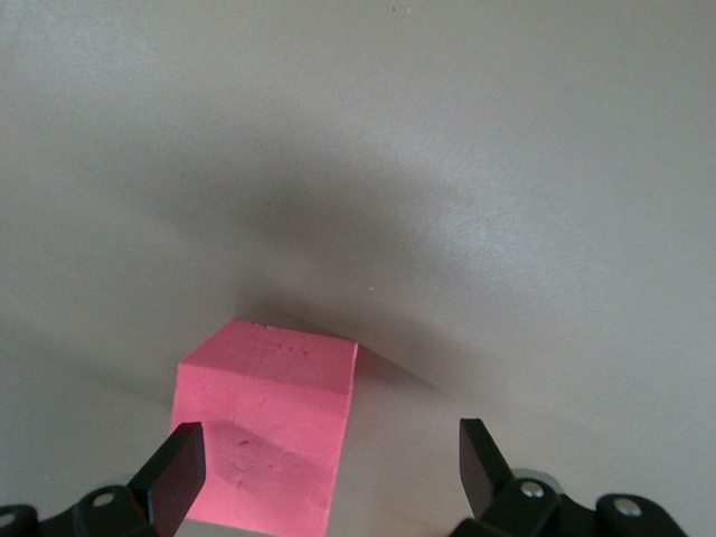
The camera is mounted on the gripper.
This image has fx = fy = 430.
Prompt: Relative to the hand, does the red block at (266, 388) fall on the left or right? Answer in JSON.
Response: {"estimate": "left"}

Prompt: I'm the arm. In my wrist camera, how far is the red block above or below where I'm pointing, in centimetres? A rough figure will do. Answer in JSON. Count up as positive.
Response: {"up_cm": 2}

